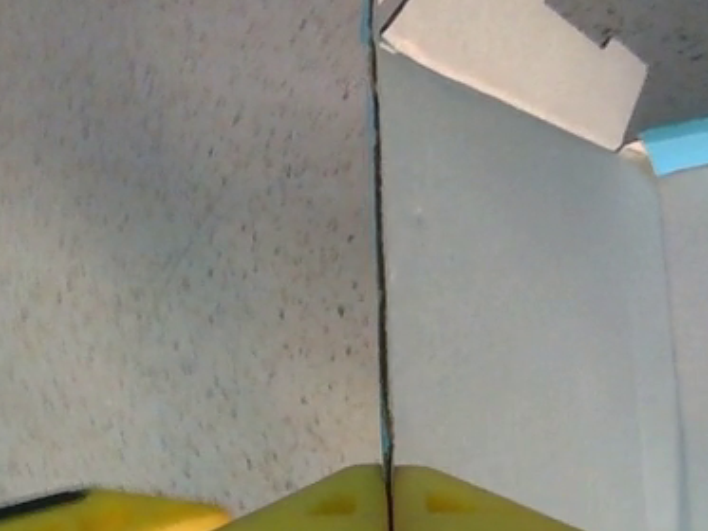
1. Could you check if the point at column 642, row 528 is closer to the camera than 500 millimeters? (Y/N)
Y
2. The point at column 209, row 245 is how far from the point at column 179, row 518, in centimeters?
Approximately 16.8 centimeters.
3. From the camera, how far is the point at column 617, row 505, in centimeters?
It's roughly 22.9 centimeters from the lens.
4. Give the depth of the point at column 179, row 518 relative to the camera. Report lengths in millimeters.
174 millimeters, roughly.
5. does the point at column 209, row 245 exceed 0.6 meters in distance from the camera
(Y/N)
N
